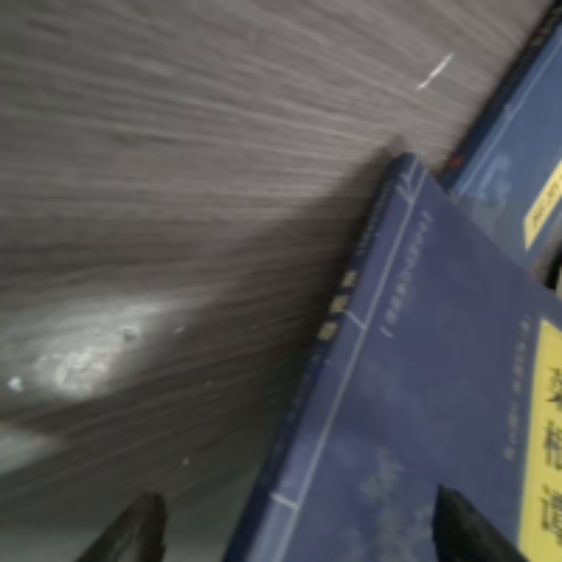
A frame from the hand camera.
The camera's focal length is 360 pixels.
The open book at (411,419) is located five centimetres from the end effector's fingertips.
